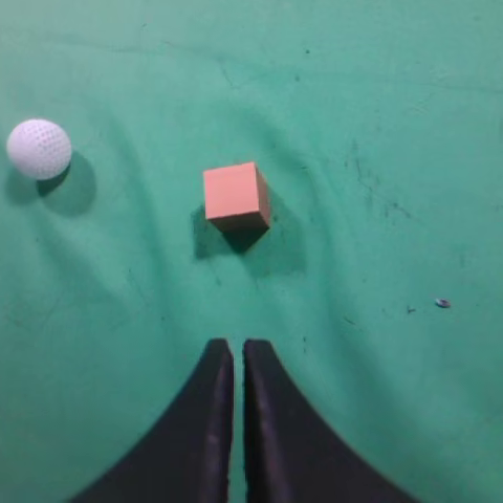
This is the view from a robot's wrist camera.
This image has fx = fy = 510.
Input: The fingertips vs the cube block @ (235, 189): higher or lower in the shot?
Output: lower
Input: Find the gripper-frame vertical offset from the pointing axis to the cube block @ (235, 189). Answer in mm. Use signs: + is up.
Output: -25
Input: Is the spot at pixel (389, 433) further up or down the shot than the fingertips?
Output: down
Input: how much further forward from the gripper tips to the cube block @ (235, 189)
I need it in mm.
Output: 175
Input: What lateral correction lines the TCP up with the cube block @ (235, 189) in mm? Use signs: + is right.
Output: +4
